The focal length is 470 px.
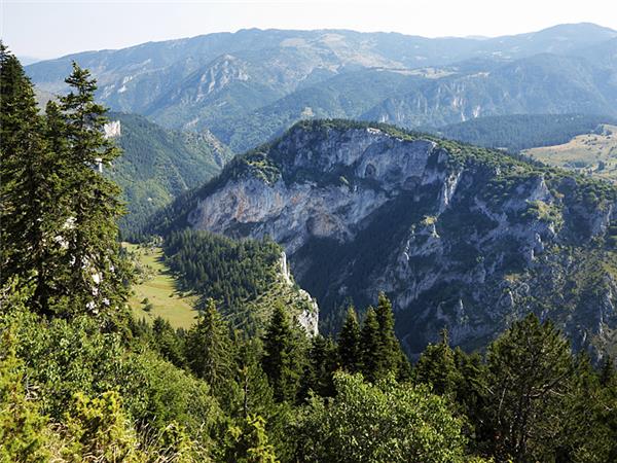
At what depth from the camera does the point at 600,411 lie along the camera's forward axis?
46594mm

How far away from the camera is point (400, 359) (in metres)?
69.6

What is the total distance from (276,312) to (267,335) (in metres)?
3.49

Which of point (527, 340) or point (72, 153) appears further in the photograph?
point (527, 340)

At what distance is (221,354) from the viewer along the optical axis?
68688 millimetres

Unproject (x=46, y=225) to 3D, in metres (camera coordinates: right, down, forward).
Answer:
(-15.24, -0.33, 27.20)

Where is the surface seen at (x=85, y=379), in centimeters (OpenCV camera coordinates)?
(-955, 633, 2005)

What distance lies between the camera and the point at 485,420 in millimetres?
50500

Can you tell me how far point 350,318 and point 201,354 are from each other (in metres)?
22.1

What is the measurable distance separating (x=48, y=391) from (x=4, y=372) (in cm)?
425

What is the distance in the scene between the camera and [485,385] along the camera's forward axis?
1697 inches

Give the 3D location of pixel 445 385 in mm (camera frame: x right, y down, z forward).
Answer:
(17321, 19397, 58938)

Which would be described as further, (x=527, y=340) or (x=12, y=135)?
(x=527, y=340)

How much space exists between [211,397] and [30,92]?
31546 millimetres

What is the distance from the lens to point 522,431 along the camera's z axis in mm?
37656

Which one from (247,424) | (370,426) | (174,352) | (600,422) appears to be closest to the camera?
(247,424)

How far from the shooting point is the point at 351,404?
26594mm

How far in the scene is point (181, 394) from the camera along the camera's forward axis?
1331 inches

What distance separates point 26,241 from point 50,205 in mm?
2543

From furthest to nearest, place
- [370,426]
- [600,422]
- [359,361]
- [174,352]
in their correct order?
[174,352]
[359,361]
[600,422]
[370,426]

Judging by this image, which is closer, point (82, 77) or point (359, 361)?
point (82, 77)

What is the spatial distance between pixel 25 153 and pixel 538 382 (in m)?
40.7

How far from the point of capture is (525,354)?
125ft
